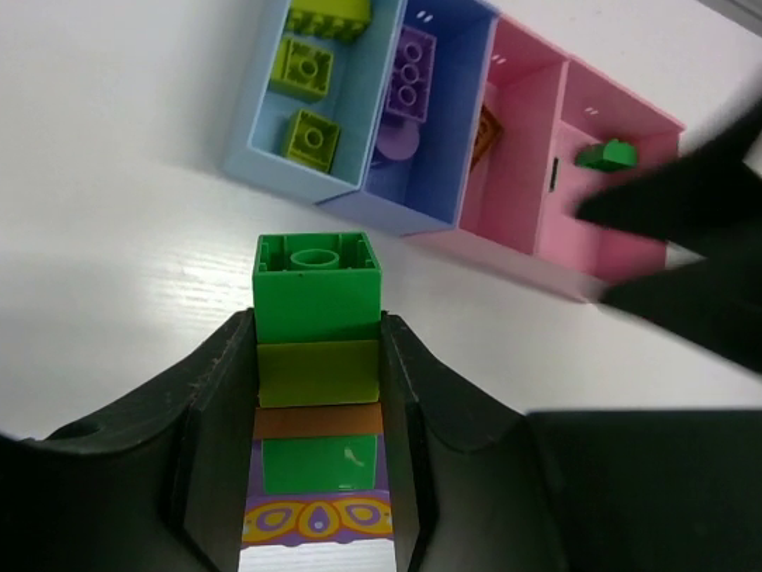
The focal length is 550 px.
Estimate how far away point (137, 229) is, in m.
0.342
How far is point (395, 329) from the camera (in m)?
0.126
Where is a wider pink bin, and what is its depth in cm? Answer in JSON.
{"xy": [578, 90], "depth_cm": 46.5}
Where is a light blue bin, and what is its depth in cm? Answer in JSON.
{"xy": [252, 127], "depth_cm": 30.6}
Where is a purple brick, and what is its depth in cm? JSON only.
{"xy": [409, 65], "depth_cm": 38.5}
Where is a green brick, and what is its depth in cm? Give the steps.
Position in the image: (612, 155)
Edge pixels: (577, 156), (637, 156)
Size in pixels = 637 - 577 = 60 px
True size ~ 5.6 cm
Distance = focal length * true size / size in pixels = 550 * 5.6 / 60 = 51.3 cm
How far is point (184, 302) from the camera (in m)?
0.352
